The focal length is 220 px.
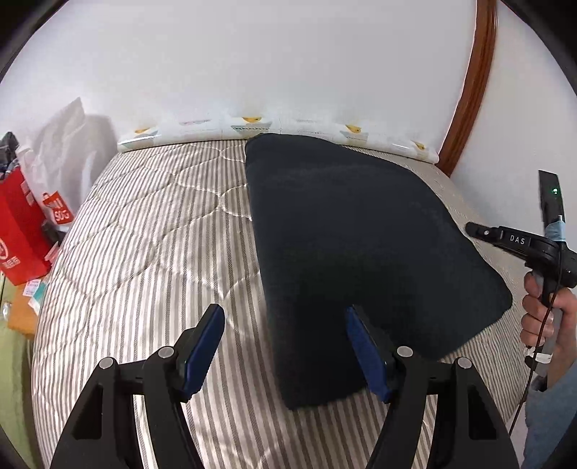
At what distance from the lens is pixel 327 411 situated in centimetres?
14.0

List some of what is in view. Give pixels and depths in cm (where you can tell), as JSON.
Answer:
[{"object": "striped mattress", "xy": [144, 235], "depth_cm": 23.2}, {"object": "dark garment", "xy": [361, 245]}, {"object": "white wall", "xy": [252, 54]}]

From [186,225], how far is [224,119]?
0.29 m

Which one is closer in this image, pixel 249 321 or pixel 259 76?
pixel 249 321

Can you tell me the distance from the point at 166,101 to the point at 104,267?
1.209ft

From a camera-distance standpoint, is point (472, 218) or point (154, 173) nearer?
point (154, 173)

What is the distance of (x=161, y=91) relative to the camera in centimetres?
32.4

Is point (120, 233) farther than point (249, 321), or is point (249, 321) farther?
point (120, 233)

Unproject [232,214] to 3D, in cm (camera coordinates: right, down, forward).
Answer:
(-6.6, -4.3, 27.1)

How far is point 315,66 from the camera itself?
0.35 metres

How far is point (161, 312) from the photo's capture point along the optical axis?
176 mm

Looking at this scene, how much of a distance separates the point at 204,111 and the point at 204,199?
0.841 ft

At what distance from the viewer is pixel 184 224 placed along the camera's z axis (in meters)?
0.25

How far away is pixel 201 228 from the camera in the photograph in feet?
0.82

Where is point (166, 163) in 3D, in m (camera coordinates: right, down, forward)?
(-0.215, -0.153, 0.338)

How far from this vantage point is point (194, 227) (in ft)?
0.81

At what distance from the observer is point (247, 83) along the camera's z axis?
362 mm

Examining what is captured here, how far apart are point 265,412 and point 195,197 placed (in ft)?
0.88
